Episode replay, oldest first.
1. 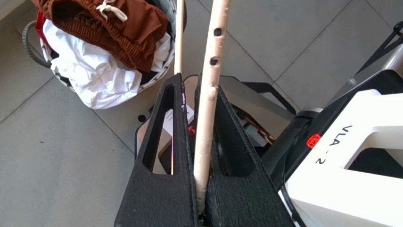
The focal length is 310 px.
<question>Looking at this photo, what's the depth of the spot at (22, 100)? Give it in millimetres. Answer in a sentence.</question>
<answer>Its depth is about 1010 mm.</answer>
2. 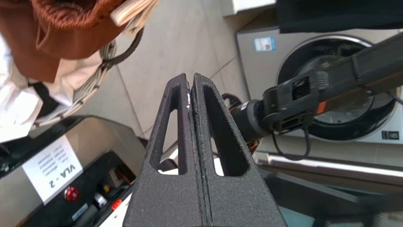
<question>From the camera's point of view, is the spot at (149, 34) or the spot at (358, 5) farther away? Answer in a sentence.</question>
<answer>The spot at (149, 34) is more distant.</answer>
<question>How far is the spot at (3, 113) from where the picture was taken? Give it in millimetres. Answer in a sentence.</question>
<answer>I'd say 402 mm.</answer>
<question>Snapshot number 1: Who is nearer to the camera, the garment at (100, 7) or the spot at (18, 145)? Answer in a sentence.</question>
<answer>The garment at (100, 7) is closest.</answer>
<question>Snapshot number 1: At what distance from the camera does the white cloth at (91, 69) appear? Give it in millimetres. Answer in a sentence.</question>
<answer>Its depth is about 723 mm.</answer>
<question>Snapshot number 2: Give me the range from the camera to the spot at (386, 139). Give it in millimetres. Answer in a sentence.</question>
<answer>It's about 1519 mm away.</answer>
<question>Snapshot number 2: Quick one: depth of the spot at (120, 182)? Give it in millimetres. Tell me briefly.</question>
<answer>Roughly 763 mm.</answer>
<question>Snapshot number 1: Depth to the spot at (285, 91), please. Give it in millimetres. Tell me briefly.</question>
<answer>1327 mm, roughly.</answer>
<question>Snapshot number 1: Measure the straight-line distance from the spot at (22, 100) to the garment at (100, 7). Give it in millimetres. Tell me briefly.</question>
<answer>Looks like 580 mm.</answer>
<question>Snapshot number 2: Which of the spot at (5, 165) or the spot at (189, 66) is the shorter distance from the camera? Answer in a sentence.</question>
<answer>The spot at (5, 165) is closest.</answer>
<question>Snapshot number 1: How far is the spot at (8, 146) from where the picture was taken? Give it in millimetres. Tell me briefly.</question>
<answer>993 mm, roughly.</answer>
